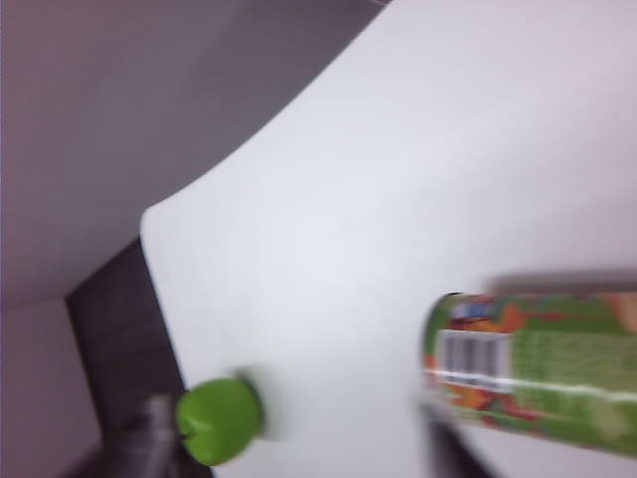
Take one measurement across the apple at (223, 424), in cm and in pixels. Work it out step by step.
Physical span ≈ 7.4 cm
Endpoints: (207, 382), (235, 456)
Span in the image = √((235 − 207)² + (456 − 382)²) = 79 px
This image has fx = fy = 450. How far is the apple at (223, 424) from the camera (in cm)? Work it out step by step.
Distance = focal length × physical span / span in the image = 450 × 7.4 / 79 = 42.2 cm
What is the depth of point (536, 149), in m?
0.235
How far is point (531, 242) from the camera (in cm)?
24.5
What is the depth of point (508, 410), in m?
0.194
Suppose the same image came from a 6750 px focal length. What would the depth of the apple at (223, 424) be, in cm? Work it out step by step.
Distance = focal length × physical span / span in the image = 6750 × 7.4 / 79 = 632.3 cm
